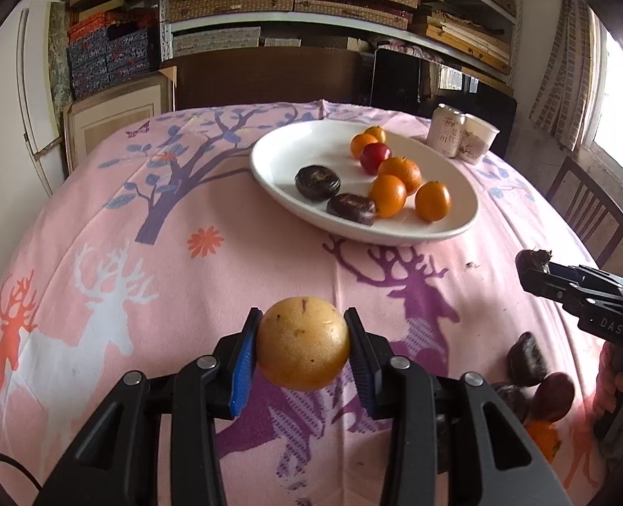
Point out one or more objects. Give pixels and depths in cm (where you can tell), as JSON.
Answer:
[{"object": "round yellow fruit", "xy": [303, 344], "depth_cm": 9.1}, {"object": "white oval plate", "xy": [281, 155], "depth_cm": 28.2}, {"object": "counter", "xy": [264, 270], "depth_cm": 18.4}, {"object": "purple plum", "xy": [554, 396]}]

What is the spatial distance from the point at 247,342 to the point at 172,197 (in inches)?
8.40

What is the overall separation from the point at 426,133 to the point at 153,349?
1.950 ft

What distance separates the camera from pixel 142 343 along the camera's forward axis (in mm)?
132

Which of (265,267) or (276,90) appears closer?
(265,267)

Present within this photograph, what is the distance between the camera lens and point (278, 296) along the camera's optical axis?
0.170 meters

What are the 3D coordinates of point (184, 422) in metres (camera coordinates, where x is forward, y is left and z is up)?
(0.048, 0.032, -0.044)

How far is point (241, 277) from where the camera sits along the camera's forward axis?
178 mm

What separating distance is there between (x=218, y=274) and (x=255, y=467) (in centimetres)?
13.3

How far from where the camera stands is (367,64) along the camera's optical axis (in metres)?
0.888

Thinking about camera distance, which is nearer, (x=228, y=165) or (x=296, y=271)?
(x=296, y=271)

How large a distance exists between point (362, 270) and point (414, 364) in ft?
0.400

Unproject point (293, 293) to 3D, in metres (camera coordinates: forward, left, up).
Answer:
(0.173, 0.013, -0.028)

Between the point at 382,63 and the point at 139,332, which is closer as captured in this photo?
the point at 139,332

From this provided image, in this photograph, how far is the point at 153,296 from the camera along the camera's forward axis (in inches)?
6.18

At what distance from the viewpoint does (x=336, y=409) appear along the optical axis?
0.401 feet

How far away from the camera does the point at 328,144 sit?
0.327m

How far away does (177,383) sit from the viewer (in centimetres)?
6.2
